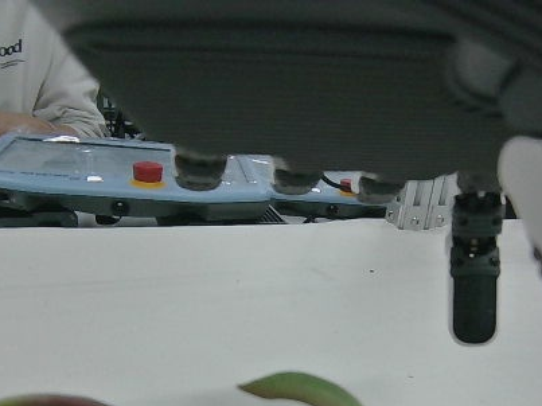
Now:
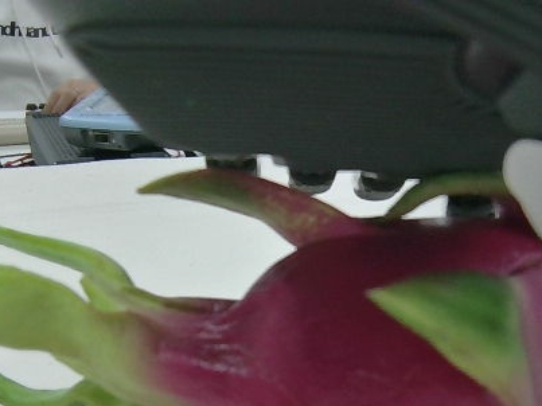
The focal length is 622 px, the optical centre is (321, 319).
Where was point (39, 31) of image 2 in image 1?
out of view
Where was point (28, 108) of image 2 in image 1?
out of view
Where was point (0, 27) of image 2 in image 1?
out of view
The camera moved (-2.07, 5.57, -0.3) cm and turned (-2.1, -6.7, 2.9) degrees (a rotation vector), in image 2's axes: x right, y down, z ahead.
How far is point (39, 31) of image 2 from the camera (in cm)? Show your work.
In image 1: out of view, so can't triangulate
Depth by eye: about 125.3 cm
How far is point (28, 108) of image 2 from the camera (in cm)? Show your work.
In image 1: out of view, so can't triangulate
Depth by eye: about 102.6 cm
